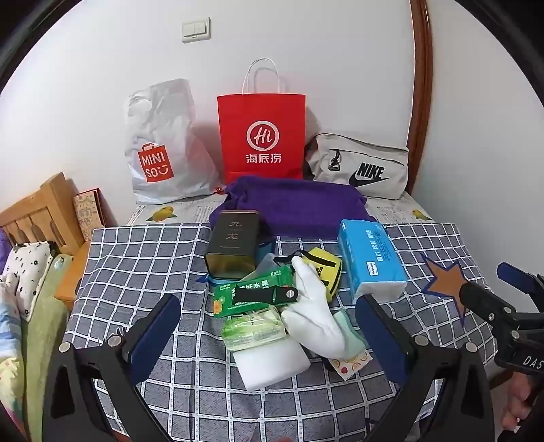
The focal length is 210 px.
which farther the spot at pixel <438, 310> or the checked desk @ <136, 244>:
checked desk @ <136, 244>
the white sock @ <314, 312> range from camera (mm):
256
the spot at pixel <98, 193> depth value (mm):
640
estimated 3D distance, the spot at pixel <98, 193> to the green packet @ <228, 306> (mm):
786
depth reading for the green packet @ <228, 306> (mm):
290
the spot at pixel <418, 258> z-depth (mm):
377
